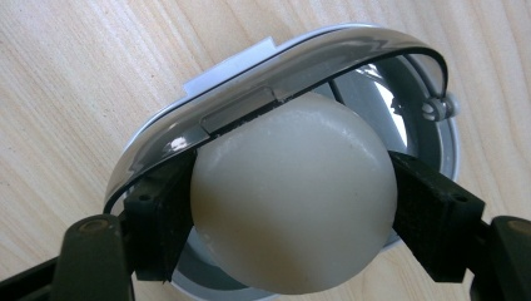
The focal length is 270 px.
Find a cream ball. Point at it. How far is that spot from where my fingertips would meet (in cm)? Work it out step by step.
Where the fingertips would meet: pixel (286, 166), depth ~ 11.2 cm
Cream ball: pixel (294, 201), depth ~ 7.7 cm
Ahead = object depth - fingertip depth = 7.7 - 11.2 = -3.5 cm
Right of the fingertips ~ 0.0 cm
Down from the fingertips ~ 0.8 cm
Straight-line distance = sqrt(ahead**2 + right**2 + down**2) = sqrt((-3.5)**2 + 0.0**2 + 0.8**2) = 3.6 cm
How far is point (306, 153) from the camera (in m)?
0.074
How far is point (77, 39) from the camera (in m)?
0.127
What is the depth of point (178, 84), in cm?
13.5
